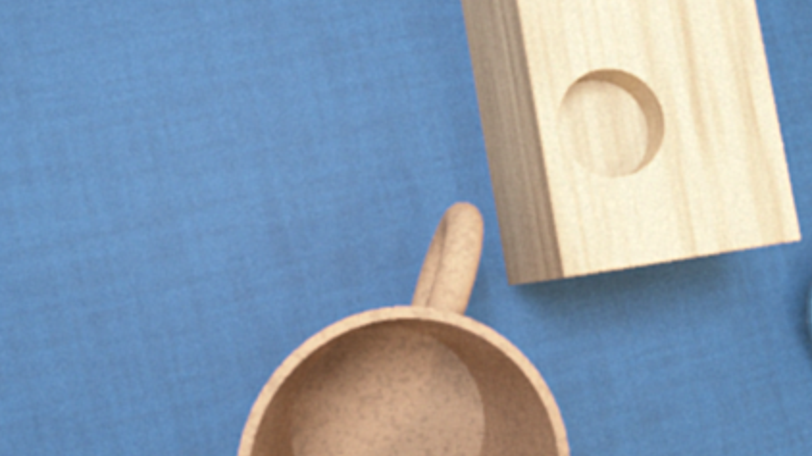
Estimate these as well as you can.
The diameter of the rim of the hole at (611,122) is 3.0 centimeters.
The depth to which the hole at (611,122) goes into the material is 1.0 centimeters.
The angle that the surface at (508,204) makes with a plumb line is 0°.
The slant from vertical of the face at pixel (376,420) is 90°.
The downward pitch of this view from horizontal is 81°.
